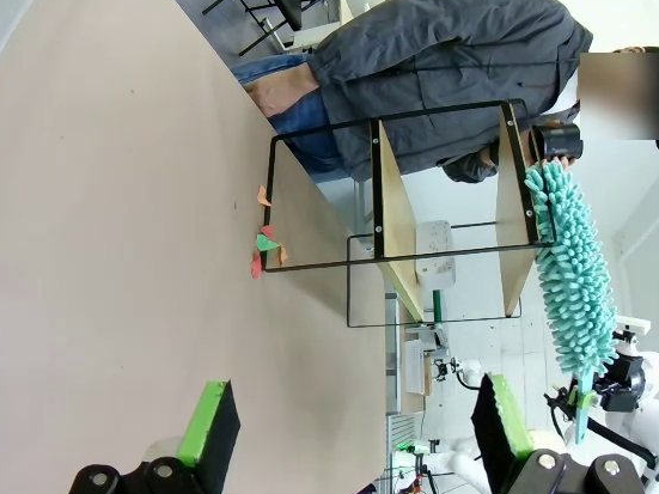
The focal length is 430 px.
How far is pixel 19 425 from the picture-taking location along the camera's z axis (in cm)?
20.0

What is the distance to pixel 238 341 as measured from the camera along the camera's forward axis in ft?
1.564

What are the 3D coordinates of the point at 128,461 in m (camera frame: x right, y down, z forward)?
(-0.156, 0.166, 0.282)

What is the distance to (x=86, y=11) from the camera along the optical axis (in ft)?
0.919

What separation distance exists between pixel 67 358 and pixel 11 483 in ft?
0.317

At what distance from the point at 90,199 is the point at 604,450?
3963 millimetres

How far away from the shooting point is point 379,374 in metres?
1.150

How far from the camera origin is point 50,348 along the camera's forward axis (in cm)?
23.7

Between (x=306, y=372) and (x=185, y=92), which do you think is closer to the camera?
(x=185, y=92)

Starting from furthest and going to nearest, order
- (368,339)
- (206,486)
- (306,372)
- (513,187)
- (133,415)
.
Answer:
(368,339) → (306,372) → (513,187) → (133,415) → (206,486)

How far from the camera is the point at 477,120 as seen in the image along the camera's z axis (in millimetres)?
778

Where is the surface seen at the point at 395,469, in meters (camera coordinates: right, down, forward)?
(0.338, 1.108, 1.955)

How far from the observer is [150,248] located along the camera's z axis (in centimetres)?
35.0

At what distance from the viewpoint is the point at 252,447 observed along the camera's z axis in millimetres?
471

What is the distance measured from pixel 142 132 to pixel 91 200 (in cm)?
9.3

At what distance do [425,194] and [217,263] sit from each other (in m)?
2.827

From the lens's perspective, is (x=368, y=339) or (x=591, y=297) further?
(x=368, y=339)

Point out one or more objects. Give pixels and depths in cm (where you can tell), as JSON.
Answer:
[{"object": "shelf", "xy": [392, 213]}, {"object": "duster", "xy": [572, 274], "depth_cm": 46.4}]
